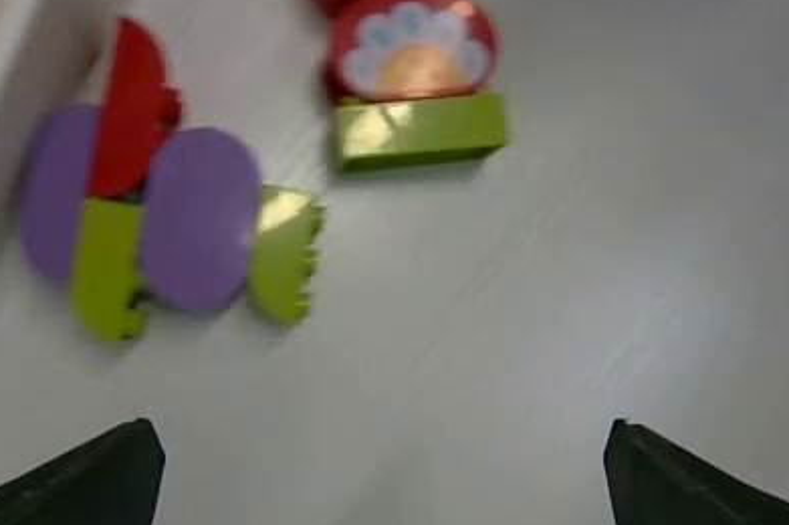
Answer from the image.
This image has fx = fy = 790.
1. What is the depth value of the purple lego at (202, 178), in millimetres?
273 millimetres
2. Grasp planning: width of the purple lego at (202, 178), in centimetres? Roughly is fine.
4 centimetres
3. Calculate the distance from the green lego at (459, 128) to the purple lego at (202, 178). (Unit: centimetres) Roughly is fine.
9 centimetres
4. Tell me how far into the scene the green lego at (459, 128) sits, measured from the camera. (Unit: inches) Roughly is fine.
11 inches
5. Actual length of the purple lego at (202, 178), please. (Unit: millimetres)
64 millimetres
